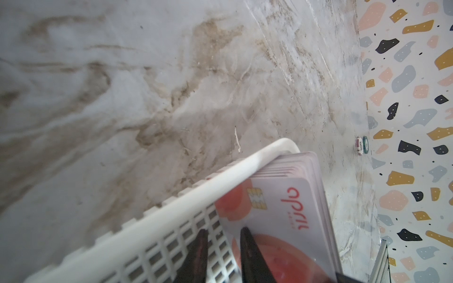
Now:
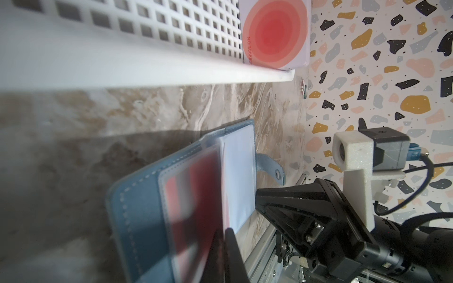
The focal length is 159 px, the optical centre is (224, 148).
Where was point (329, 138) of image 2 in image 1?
[419, 193]
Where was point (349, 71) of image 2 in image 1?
[440, 101]
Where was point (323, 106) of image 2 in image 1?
[401, 150]
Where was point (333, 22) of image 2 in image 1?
[396, 41]
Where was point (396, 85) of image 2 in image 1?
out of view
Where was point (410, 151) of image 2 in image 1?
out of view
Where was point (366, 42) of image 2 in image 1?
out of view
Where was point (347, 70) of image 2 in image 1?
[435, 99]
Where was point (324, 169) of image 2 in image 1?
[419, 238]
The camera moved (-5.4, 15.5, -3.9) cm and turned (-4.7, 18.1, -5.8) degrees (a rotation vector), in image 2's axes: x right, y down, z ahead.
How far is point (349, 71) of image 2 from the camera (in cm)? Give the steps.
In image 1: (440, 101)
Lens distortion: small, but non-square pixels can throw off triangulation
Depth ≈ 56.1 cm
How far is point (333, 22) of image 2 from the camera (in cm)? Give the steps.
In image 1: (396, 41)
Lens distortion: small, but non-square pixels can throw off triangulation
Depth ≈ 56.8 cm
